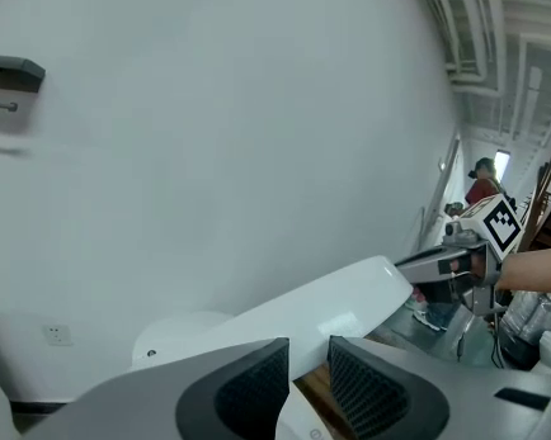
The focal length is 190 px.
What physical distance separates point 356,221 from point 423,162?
3.041 ft

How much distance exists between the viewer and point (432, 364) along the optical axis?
47mm

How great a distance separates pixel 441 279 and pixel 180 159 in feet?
1.855

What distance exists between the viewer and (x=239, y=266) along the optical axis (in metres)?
0.638

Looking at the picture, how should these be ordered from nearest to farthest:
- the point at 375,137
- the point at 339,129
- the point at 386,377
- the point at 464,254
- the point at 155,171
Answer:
1. the point at 386,377
2. the point at 464,254
3. the point at 155,171
4. the point at 339,129
5. the point at 375,137

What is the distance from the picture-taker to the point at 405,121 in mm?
916

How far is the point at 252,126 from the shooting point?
1.724ft

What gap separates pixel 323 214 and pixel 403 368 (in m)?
0.751

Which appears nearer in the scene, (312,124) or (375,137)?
(312,124)

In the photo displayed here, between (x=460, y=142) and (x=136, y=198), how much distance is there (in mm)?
2947

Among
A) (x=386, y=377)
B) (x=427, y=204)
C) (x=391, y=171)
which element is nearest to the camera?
(x=386, y=377)

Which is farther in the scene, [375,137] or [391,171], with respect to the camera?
[391,171]

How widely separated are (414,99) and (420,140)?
0.320m

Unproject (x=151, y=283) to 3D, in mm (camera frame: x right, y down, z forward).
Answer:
(-354, 168, 495)

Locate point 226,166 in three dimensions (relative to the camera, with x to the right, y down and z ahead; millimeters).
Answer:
(-134, -145, 526)

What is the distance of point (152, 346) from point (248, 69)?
2.461 feet

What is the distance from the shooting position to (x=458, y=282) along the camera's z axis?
182 mm

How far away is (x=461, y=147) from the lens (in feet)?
5.700

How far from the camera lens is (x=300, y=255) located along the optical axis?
2.550 feet

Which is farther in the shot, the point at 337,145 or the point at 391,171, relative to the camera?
the point at 391,171

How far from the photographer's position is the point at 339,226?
0.864 m

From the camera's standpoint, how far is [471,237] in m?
0.171

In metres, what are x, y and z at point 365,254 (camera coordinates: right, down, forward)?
(0.556, 0.211, 1.098)
